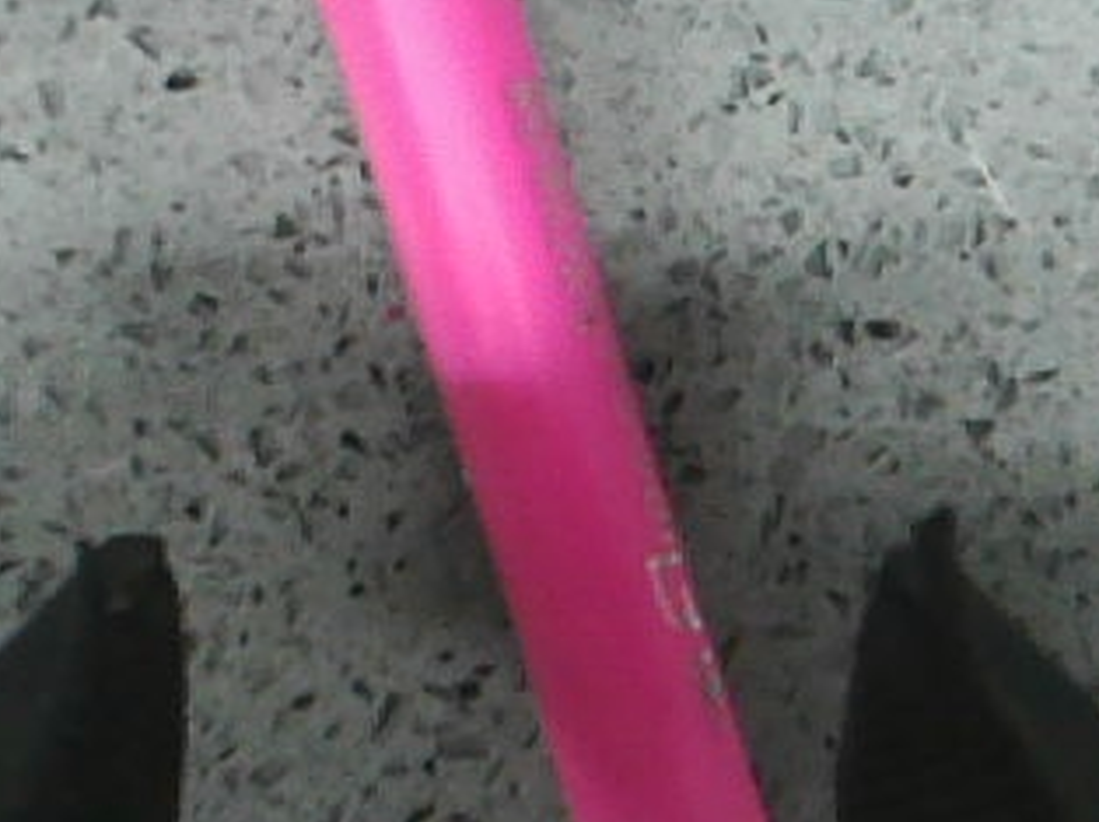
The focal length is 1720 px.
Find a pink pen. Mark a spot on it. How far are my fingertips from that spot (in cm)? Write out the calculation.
Where the fingertips would meet: at (528, 665), depth ≈ 11.6 cm
Pink pen: at (554, 456), depth ≈ 13.5 cm
Forward = object depth - fingertip depth = 13.5 - 11.6 = 1.9 cm
Right of the fingertips ≈ 0.2 cm
Down from the fingertips ≈ -1.1 cm
Straight-line distance = √(forward² + right² + down²) = √(1.9² + 0.2² + (-1.1)²) = 2.2 cm
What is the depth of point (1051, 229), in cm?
15.5
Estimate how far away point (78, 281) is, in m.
0.144
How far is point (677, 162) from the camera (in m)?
0.151
